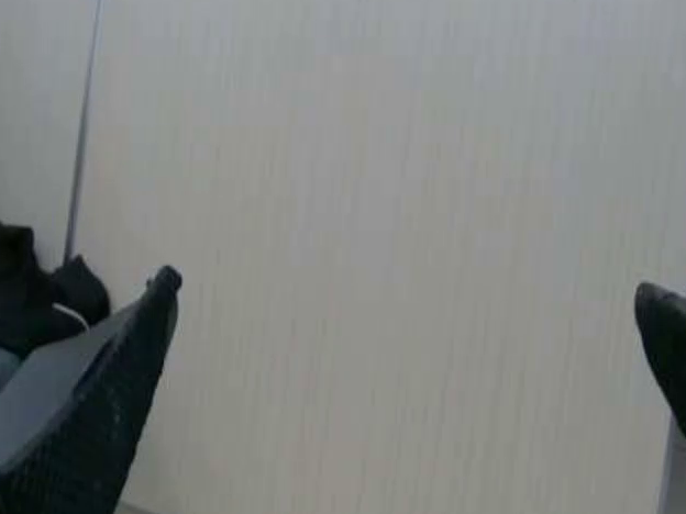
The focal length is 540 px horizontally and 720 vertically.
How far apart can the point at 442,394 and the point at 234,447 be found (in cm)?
45.7

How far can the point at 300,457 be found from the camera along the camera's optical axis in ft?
3.689

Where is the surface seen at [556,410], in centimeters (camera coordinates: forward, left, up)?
(100.5, -41.2, -22.2)

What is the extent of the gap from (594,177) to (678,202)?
155 mm

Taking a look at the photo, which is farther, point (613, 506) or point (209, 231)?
point (209, 231)

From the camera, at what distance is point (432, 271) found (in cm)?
107.5

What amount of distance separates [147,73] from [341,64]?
443mm

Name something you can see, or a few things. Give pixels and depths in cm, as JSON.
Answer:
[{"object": "cream partition wall", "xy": [413, 245], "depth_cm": 108.6}]

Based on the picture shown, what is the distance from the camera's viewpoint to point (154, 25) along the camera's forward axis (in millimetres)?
1244

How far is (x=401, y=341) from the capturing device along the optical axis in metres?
1.084

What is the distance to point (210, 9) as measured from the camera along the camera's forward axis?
1214mm

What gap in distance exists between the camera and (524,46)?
1.050 meters

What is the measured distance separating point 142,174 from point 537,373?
2.967 ft

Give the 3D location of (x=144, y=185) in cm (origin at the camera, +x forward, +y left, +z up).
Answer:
(123.5, 44.1, 11.8)

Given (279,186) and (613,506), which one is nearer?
(613,506)

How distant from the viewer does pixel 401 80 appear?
1.105m

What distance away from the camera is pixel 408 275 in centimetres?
108.6
